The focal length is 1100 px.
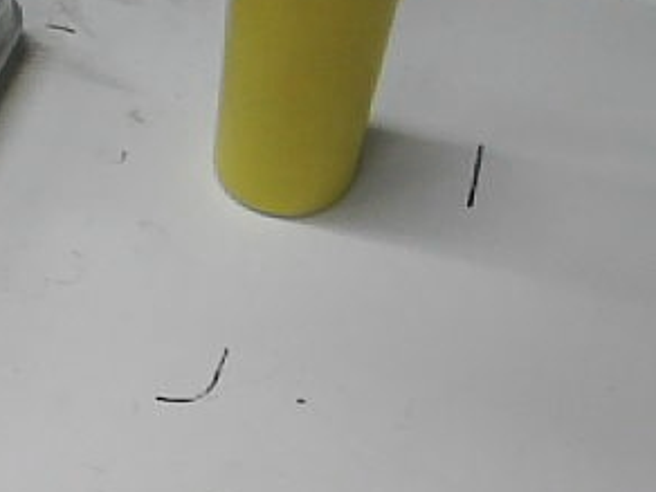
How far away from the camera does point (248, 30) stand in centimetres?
41.0

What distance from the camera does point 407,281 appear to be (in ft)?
1.56

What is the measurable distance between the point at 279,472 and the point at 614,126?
246 mm

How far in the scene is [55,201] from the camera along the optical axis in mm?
473

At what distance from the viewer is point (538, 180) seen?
0.52 m

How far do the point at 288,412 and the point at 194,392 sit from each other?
38mm

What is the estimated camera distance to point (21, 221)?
464 millimetres

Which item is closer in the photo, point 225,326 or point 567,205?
point 225,326

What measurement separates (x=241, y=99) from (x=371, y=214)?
0.292 feet

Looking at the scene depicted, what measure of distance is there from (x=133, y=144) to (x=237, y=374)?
0.13 metres

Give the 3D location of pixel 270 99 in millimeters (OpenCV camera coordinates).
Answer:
(-22, -56, 433)

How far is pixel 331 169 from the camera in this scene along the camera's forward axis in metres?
0.47

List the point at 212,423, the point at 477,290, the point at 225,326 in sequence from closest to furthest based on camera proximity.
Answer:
the point at 212,423, the point at 225,326, the point at 477,290

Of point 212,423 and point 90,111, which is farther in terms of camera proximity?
point 90,111

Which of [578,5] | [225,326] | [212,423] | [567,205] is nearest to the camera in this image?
[212,423]

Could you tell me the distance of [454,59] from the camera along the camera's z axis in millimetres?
562

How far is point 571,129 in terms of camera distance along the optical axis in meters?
0.54

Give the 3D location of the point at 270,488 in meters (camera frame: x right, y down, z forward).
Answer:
(-0.021, 0.090, 0.407)

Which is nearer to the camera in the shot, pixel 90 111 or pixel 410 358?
pixel 410 358

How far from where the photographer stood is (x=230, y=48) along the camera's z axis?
1.404ft

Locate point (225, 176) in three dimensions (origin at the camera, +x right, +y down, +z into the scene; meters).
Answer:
(-0.044, -0.030, 0.479)

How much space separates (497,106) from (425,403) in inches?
6.70

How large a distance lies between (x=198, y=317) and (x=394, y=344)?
80mm
